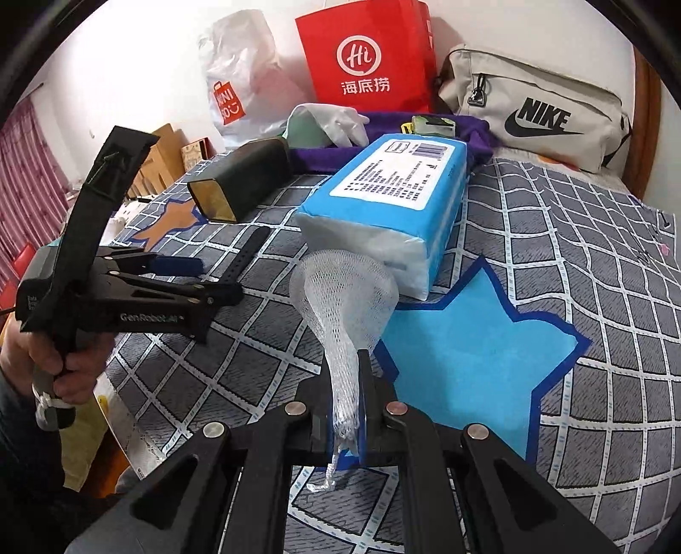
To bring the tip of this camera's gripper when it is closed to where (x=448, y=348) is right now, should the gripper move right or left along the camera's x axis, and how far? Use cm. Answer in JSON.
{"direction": "right", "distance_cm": 5.7}

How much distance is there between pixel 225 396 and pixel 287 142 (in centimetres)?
30.7

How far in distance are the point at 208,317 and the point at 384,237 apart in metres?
0.150

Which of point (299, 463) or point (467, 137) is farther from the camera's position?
point (467, 137)

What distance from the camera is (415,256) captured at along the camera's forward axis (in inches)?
5.55

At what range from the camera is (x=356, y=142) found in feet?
1.116

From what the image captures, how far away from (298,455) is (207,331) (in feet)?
0.499

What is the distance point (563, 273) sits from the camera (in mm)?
141

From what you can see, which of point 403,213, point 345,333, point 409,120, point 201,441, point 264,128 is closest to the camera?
point 201,441

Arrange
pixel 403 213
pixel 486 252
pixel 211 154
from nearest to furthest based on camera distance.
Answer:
1. pixel 403 213
2. pixel 486 252
3. pixel 211 154

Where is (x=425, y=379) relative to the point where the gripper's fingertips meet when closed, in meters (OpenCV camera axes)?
(0.042, 0.011, 0.001)

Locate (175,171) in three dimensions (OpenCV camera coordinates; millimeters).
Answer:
(-687, -474, 810)

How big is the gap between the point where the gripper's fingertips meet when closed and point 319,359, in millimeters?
28

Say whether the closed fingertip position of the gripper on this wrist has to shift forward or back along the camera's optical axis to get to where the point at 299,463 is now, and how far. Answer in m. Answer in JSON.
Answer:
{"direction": "back", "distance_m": 0.065}

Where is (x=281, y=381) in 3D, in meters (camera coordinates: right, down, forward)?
(-0.039, 0.054, 0.147)

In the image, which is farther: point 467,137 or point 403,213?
point 467,137

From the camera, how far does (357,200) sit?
15.5 cm

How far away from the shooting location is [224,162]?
270 mm

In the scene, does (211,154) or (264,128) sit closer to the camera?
(264,128)

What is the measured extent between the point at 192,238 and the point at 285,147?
16.6cm

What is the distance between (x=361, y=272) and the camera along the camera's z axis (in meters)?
0.145

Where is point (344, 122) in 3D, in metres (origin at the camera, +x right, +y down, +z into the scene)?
(-0.003, -0.239, 0.319)

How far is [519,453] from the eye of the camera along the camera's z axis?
90mm

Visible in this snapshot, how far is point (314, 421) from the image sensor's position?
0.241 feet

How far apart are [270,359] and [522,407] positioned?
15.1cm

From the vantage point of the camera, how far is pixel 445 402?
11.9 cm

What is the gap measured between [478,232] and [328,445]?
0.201m
